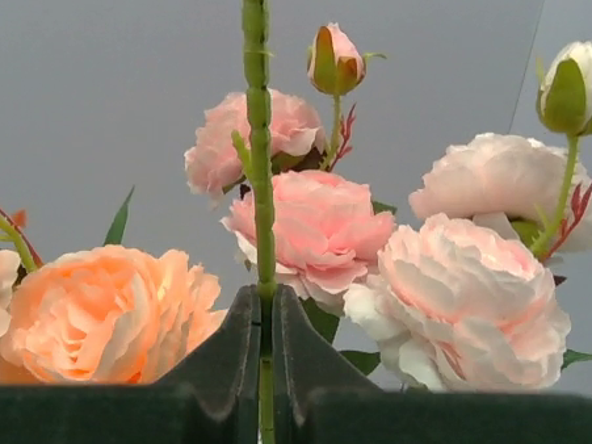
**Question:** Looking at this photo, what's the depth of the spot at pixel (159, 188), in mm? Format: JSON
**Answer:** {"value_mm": 556}

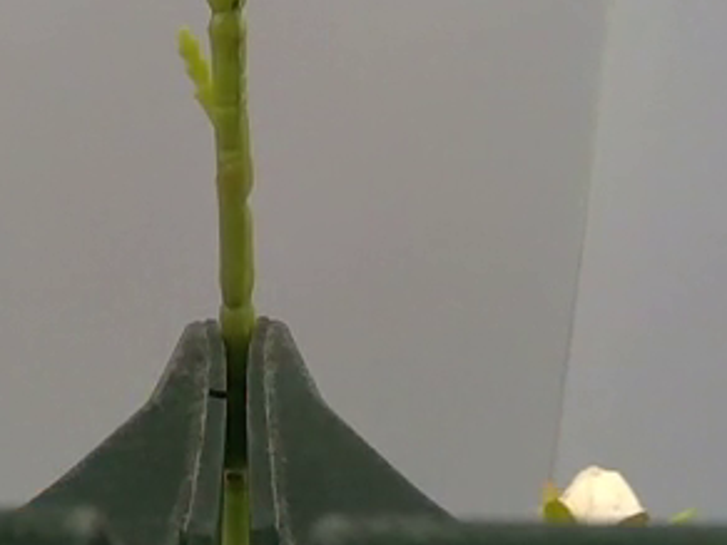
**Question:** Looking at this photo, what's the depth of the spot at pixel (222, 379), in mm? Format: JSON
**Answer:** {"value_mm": 118}

